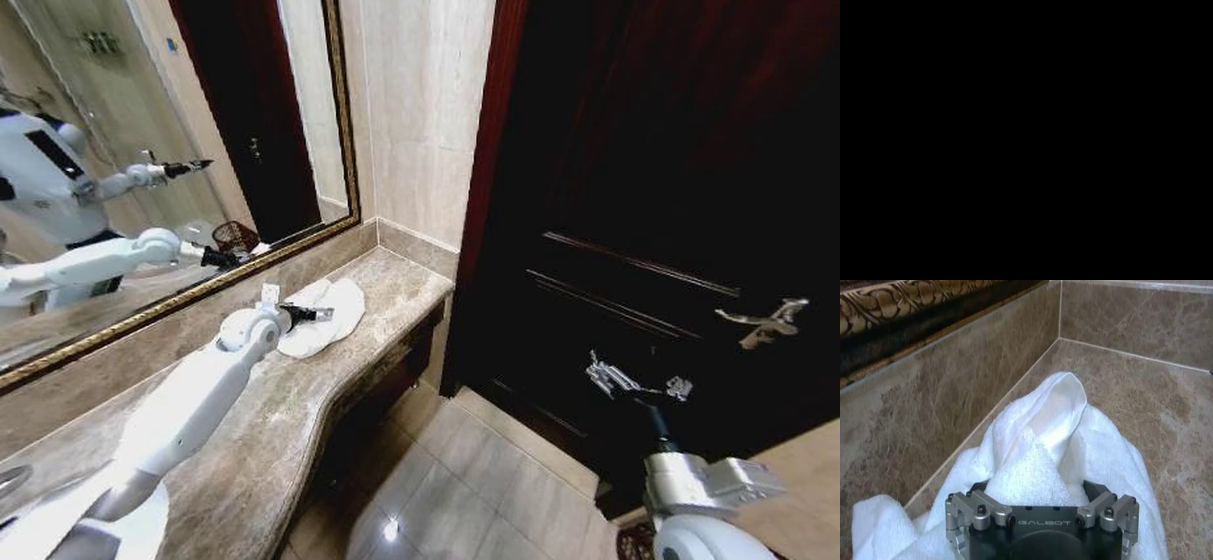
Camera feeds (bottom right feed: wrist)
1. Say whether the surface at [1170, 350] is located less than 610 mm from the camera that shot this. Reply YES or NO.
YES
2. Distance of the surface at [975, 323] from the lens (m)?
0.259 m, roughly.
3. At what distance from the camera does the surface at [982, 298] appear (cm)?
The surface at [982, 298] sits about 25.8 cm away.
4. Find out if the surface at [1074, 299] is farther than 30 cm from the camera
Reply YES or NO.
YES
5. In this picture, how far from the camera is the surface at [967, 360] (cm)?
It's 26.0 cm away.
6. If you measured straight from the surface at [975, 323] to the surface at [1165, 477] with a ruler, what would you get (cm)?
Straight line: 29.3 cm.
